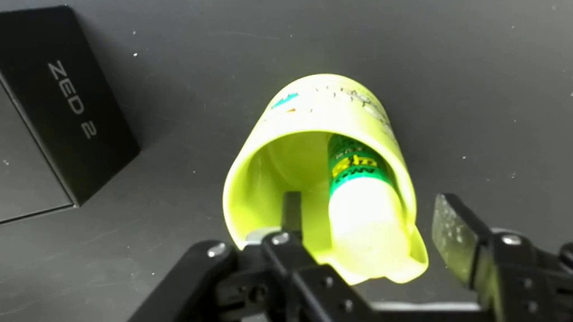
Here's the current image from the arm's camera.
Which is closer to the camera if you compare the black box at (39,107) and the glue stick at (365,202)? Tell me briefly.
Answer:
That would be the glue stick.
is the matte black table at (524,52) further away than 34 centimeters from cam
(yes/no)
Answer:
no
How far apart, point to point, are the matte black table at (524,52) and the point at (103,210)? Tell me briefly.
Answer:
They're about 31.0 centimeters apart.
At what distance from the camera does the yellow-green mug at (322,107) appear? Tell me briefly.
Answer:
18.7 centimeters or so.
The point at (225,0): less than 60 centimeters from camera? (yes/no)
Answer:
yes
